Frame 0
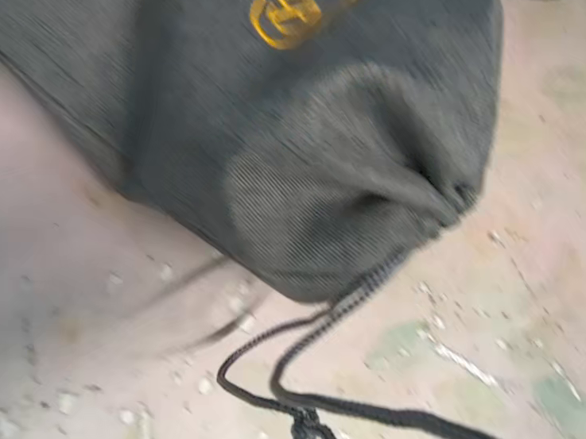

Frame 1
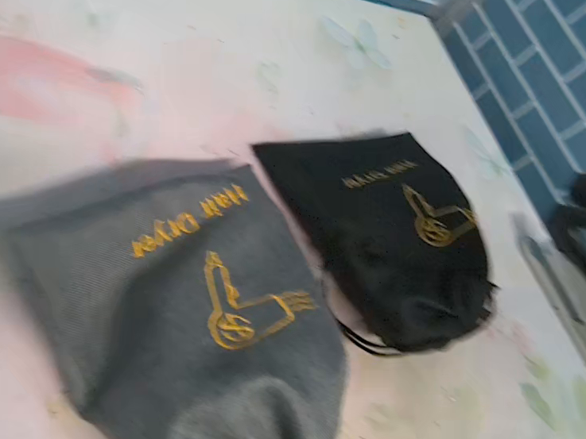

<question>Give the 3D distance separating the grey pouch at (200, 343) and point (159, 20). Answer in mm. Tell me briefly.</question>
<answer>approx 318 millimetres</answer>
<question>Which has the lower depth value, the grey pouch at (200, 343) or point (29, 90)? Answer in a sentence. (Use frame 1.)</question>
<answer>The nearer one is the grey pouch at (200, 343).</answer>
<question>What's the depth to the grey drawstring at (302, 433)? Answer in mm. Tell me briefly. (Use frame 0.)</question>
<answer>Roughly 244 millimetres.</answer>
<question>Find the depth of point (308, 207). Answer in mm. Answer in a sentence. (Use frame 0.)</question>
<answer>I'd estimate 186 millimetres.</answer>
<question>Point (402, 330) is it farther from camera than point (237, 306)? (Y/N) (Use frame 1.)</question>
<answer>Y</answer>
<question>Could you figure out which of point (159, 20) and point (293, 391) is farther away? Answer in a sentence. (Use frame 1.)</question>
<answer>The farther one is point (159, 20).</answer>
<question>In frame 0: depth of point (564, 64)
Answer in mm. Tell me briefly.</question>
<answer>Roughly 314 millimetres.</answer>
